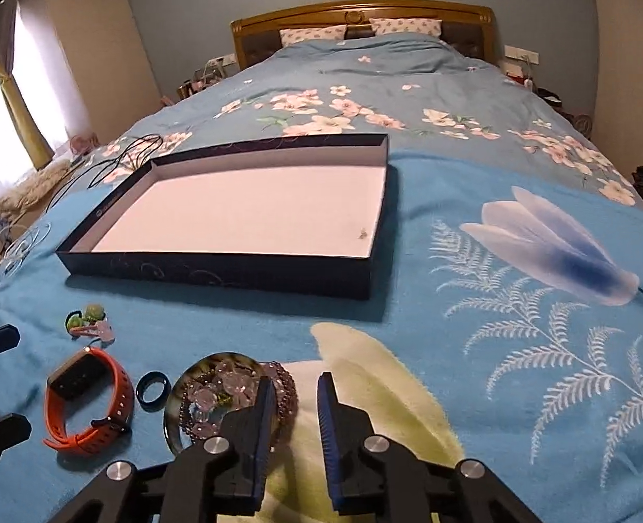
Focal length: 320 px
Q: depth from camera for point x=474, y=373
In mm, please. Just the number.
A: 137
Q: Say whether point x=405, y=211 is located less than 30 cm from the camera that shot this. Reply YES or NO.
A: YES
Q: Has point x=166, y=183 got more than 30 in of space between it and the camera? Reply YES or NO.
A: NO
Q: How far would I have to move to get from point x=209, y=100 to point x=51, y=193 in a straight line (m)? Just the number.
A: 1.453
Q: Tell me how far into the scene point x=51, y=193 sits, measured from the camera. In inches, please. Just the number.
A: 61.9
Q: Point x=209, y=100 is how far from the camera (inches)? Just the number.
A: 44.8
